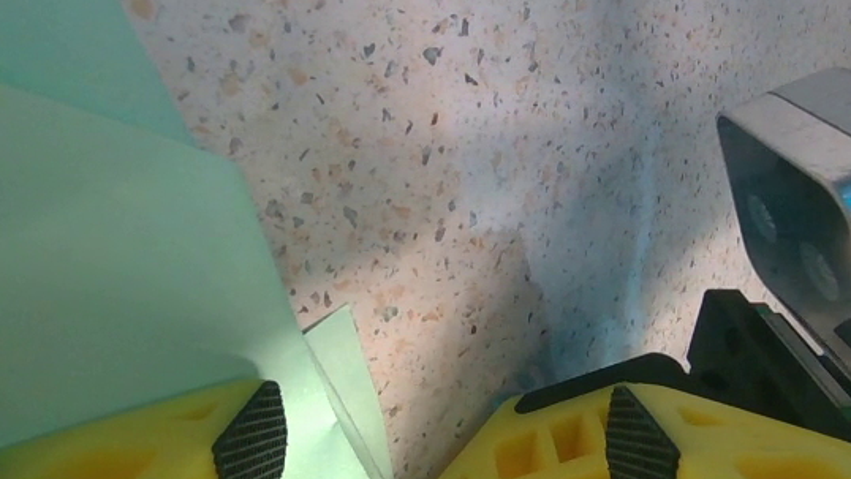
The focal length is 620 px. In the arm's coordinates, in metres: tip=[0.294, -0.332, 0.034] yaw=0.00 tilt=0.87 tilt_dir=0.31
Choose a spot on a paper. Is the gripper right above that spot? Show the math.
Paper: at (105, 277)
Where the gripper would land: (342, 357)
Offset right in the picture ≈ -0.036 m
Offset up in the picture ≈ 0.026 m
Picture right, in the arm's axes = (cos(yaw), sin(yaw)) = (cos(0.00), sin(0.00)) = (1.000, 0.000)
Picture up, in the arm's axes = (-sin(yaw), cos(yaw)) = (0.000, 1.000)
Move = offset right * picture right + offset up * picture up = -0.036 * (1.000, 0.000) + 0.026 * (0.000, 1.000) = (-0.036, 0.026) m
New position = tip + move = (0.294, -0.332) + (-0.036, 0.026) = (0.258, -0.306) m
Distance to move = sqrt((-0.036)^2 + 0.026^2) = 0.044 m
Lined up (within 0.02 m)? 0.044 >= 0.02, so no
